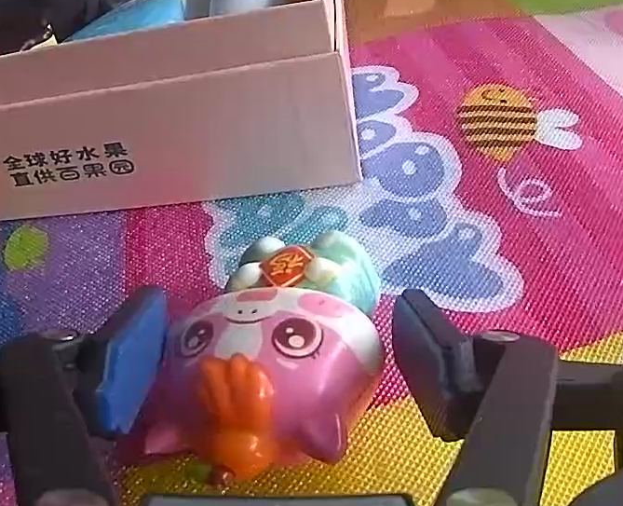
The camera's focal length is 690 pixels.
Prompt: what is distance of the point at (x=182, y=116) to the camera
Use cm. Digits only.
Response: 21.9

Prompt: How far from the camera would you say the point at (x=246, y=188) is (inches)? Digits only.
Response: 9.4

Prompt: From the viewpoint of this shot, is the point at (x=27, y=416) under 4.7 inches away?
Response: yes

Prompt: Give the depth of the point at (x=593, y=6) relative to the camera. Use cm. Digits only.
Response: 32.8

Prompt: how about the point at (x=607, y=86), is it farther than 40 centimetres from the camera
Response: no

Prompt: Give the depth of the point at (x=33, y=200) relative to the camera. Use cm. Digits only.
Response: 24.4

